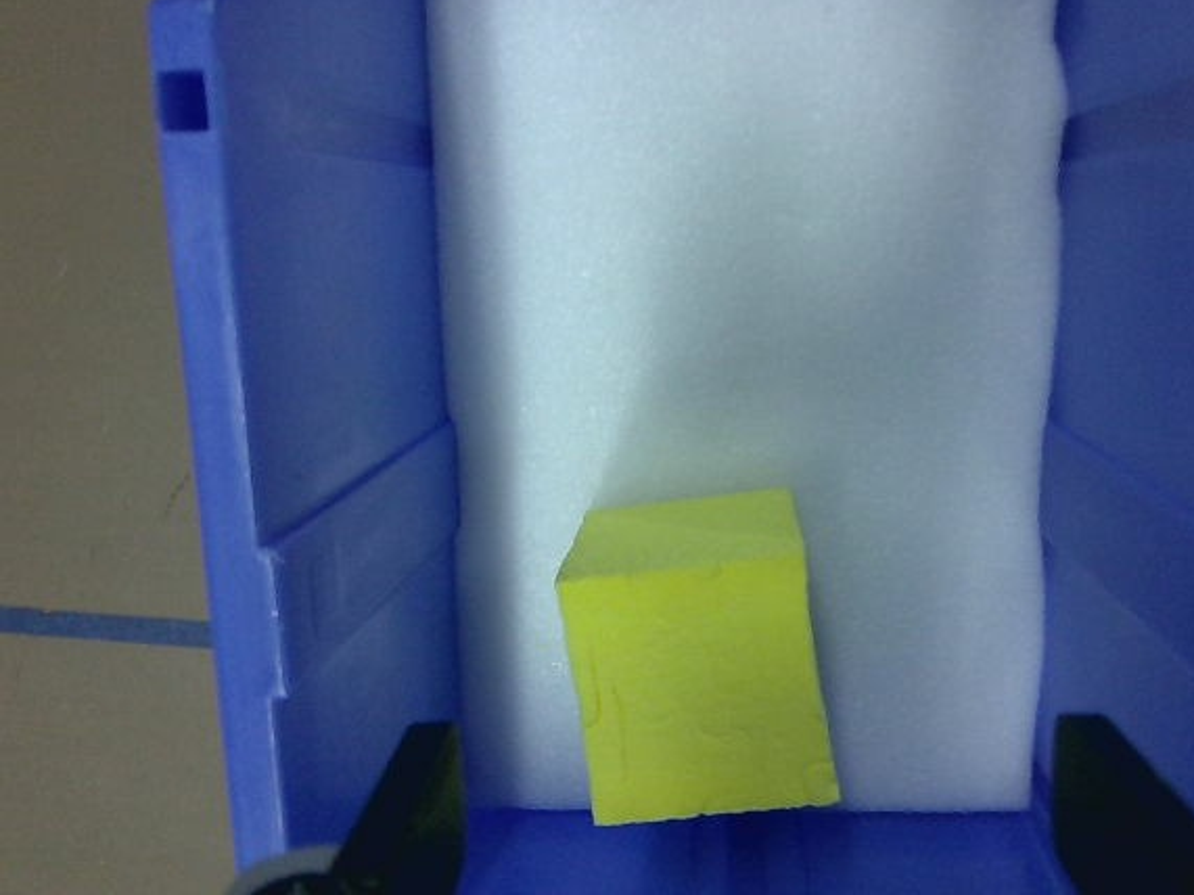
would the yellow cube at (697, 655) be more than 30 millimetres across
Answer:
yes
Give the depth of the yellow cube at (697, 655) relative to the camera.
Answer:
Maybe 22.4 centimetres.
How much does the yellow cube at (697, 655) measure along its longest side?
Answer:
My estimate is 8.1 centimetres.
